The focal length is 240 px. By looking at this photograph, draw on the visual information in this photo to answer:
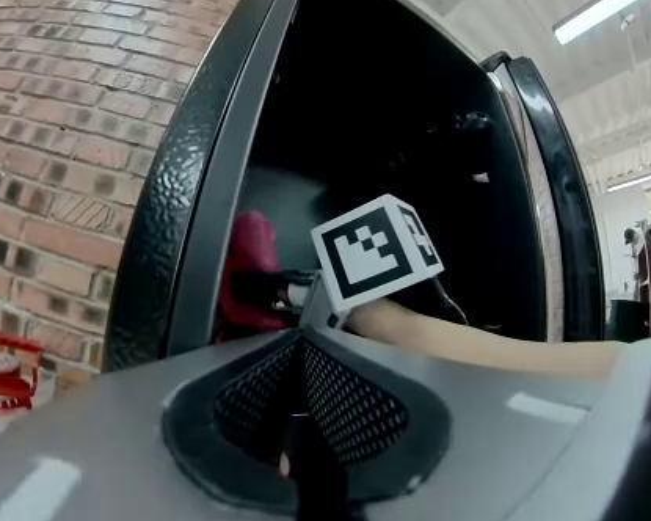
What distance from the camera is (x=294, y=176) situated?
16.51 inches

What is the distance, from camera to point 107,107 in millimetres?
290

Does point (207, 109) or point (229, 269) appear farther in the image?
point (229, 269)

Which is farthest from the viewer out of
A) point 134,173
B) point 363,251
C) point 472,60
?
point 134,173

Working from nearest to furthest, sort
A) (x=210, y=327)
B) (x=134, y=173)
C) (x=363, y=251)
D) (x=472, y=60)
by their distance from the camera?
1. (x=210, y=327)
2. (x=363, y=251)
3. (x=472, y=60)
4. (x=134, y=173)

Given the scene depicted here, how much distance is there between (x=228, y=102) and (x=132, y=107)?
1.572ft

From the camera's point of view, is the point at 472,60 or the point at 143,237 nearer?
the point at 143,237

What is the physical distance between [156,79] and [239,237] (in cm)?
44.8

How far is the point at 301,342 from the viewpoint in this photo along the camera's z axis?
0.109 metres

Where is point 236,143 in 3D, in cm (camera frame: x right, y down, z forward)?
(-3.3, -4.3, 7.7)

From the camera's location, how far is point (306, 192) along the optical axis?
43.0 centimetres

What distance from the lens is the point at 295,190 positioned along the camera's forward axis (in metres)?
0.419

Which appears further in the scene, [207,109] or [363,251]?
[363,251]

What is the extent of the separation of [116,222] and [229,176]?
40.3cm

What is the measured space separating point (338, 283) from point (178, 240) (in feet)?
0.391

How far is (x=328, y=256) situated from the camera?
0.571 ft

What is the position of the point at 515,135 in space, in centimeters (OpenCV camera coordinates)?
(25.9, -15.3, 24.6)

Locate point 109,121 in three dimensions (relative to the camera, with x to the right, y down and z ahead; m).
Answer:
(-0.416, -0.252, 0.295)

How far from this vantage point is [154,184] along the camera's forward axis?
6.3cm

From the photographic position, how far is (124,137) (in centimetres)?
31.4

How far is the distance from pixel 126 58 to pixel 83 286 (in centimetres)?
49.4

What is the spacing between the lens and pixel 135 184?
0.330m

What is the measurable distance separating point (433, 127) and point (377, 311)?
283 mm
